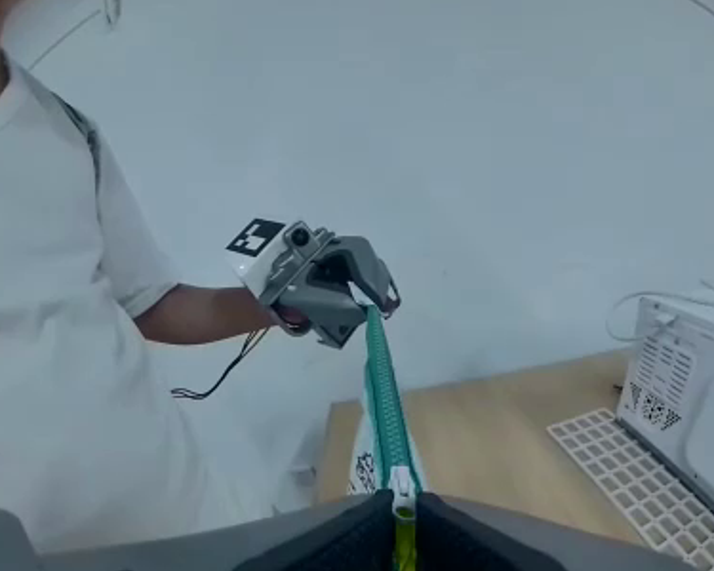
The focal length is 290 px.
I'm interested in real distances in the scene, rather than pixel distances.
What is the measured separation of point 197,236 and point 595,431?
1025mm

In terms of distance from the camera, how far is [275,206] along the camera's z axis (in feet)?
2.428

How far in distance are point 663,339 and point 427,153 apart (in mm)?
640

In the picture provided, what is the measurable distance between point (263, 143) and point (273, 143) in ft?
0.081

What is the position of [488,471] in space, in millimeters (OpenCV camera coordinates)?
(207, 294, 366)

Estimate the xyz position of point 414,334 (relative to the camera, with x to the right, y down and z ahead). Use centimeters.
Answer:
(15.7, 13.2, 77.6)

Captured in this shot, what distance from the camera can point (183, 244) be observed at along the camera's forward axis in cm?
76.6

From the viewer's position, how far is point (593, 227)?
700mm

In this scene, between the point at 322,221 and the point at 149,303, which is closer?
the point at 149,303

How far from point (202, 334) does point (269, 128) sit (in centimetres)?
55.1

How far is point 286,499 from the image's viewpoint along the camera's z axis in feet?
2.969

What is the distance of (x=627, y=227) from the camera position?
690 mm

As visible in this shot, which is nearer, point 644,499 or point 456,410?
point 644,499

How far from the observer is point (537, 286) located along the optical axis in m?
0.737

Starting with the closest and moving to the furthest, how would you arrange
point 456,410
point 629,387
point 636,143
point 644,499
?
point 644,499
point 629,387
point 456,410
point 636,143

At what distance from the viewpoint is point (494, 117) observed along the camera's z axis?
0.674 meters

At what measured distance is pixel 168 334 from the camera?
409mm

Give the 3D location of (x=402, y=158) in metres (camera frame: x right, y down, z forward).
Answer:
(0.106, -0.317, 0.706)

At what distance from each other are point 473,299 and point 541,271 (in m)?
0.225

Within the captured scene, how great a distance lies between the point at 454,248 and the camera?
734mm

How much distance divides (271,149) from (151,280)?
1.539 feet

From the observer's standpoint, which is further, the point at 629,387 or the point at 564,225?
the point at 564,225

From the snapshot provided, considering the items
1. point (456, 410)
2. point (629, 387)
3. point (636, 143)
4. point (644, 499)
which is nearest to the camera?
point (644, 499)
